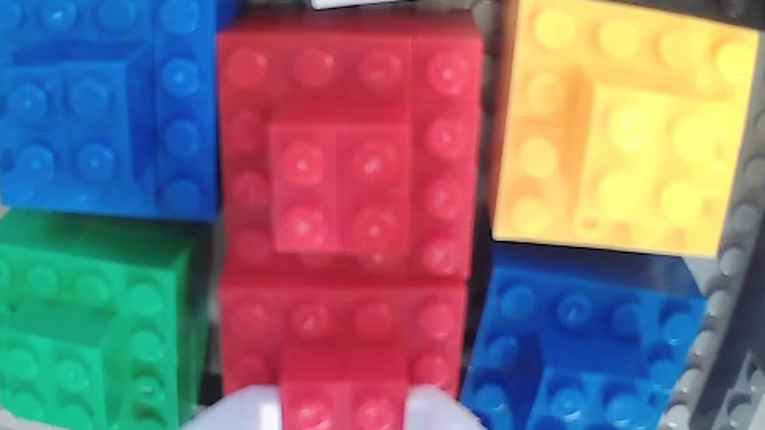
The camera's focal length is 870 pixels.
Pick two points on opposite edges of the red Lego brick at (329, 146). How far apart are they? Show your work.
Physical span ≈ 3.2 cm
Edge pixels: (222, 146), (477, 146)
Span in the image = 477 - 222 = 255 px
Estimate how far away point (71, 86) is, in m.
0.095
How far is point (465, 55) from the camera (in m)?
0.100
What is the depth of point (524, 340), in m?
0.115
